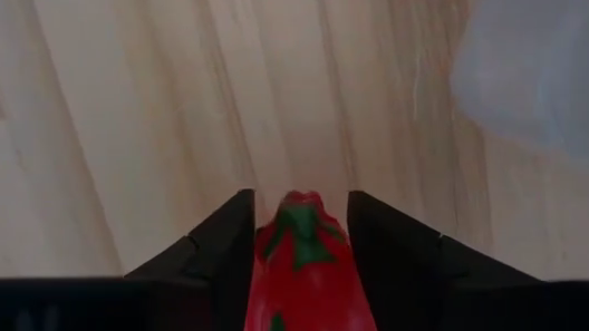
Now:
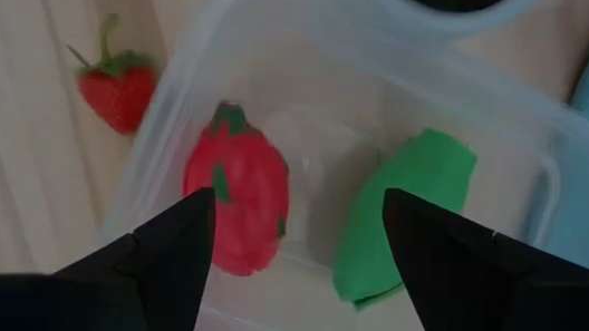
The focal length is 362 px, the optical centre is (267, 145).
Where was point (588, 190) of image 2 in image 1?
out of view
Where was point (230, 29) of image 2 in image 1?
out of view
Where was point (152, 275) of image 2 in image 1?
on the gripper
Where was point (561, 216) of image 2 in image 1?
out of view
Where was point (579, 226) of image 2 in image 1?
out of view
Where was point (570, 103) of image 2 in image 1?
out of view
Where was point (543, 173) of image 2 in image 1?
out of view
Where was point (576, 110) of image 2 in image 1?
out of view
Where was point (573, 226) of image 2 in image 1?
out of view
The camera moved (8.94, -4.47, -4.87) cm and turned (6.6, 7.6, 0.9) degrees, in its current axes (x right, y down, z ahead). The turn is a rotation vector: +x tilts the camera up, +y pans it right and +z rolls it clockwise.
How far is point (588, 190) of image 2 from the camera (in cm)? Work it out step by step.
In image 1: out of view, so can't triangulate
Estimated depth ≈ 21.7 cm
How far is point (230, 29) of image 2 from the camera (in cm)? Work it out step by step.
In image 1: out of view, so can't triangulate
Estimated depth ≈ 18.4 cm
